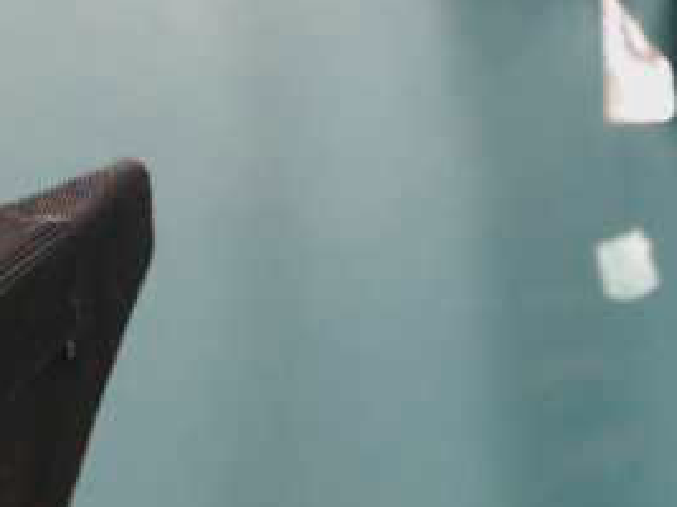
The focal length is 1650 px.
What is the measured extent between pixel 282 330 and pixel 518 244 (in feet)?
0.194

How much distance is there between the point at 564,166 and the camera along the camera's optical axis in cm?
39.2

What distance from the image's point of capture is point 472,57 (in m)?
0.402

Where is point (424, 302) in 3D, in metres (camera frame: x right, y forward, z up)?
(0.020, 0.388, -0.012)

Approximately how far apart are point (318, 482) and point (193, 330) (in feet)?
0.155

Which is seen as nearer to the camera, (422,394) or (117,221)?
(117,221)

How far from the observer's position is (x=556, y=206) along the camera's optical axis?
1.277ft

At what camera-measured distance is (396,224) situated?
39.4 centimetres

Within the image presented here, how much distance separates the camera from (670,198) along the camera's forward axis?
1.264ft

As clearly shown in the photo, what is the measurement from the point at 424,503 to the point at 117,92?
12.8cm

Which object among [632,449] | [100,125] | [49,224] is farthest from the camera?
[100,125]

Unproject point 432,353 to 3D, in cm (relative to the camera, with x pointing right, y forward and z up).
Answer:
(2.2, 38.5, -2.3)

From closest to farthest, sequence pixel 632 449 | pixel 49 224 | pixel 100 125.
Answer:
1. pixel 49 224
2. pixel 632 449
3. pixel 100 125

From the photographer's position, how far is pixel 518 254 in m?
0.388

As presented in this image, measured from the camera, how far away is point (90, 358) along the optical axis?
143 millimetres

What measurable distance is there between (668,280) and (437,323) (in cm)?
5.5

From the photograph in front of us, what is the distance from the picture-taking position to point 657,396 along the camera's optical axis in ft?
1.228

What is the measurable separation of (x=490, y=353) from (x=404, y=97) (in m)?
0.067

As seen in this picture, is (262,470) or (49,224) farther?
(262,470)

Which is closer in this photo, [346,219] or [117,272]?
[117,272]

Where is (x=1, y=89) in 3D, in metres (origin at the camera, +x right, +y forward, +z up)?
(-0.085, 0.420, 0.041)

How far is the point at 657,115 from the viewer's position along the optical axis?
1.281ft

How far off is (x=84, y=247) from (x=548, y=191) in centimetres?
26.2
